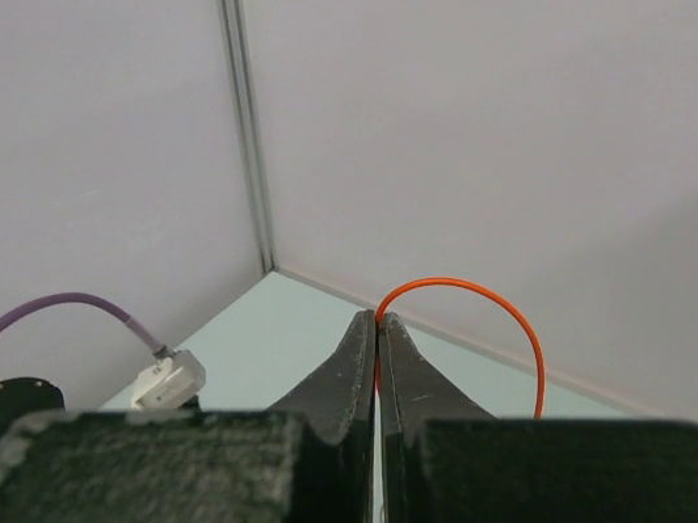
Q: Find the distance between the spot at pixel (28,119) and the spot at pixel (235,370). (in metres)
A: Around 0.51 m.
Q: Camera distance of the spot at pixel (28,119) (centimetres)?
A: Roughly 70 cm from the viewpoint.
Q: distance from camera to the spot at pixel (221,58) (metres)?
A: Roughly 0.93 m.
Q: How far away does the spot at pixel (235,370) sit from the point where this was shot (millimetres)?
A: That's 944 mm.
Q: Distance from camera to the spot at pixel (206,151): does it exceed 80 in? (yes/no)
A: No.
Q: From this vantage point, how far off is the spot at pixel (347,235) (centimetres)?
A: 102 cm, roughly.
